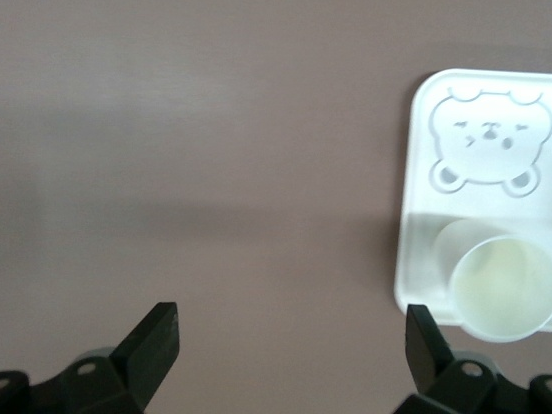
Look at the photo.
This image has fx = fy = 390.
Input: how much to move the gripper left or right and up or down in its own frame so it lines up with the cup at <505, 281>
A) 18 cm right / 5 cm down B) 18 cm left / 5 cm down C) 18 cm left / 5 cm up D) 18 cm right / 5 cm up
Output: A
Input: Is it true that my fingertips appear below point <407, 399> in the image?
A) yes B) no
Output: B
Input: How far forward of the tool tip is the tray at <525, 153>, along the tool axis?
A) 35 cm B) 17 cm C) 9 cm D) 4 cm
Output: B
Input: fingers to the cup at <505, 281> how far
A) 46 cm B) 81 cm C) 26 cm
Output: C
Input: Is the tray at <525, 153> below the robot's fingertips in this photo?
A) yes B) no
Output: B
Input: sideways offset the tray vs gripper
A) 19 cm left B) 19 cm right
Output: B
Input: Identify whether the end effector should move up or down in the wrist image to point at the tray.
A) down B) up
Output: B
